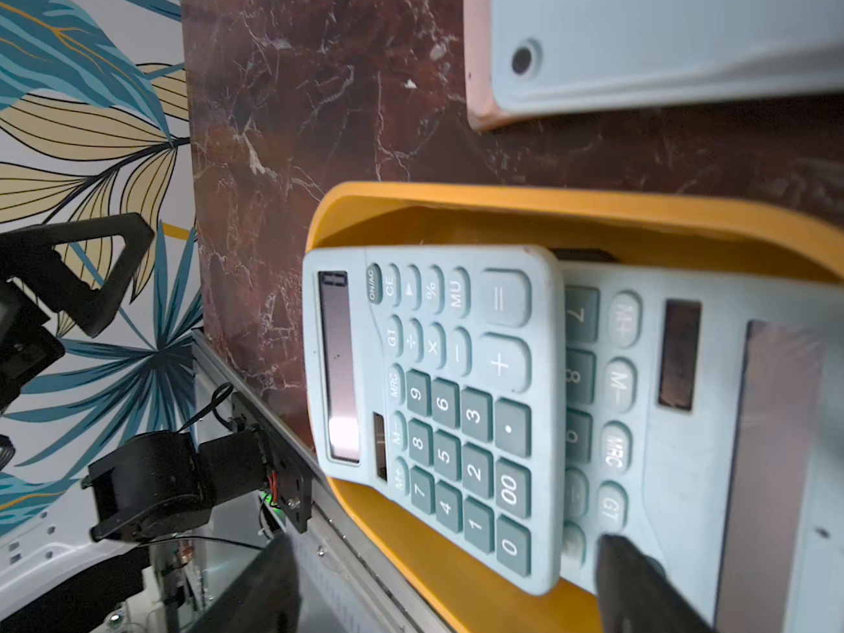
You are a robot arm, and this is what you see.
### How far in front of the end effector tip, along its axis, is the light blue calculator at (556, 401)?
Roughly 5.3 centimeters.

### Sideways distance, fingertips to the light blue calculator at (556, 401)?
Approximately 3.6 centimeters right.

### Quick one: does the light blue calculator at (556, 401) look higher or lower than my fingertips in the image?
The light blue calculator at (556, 401) is higher in the image.

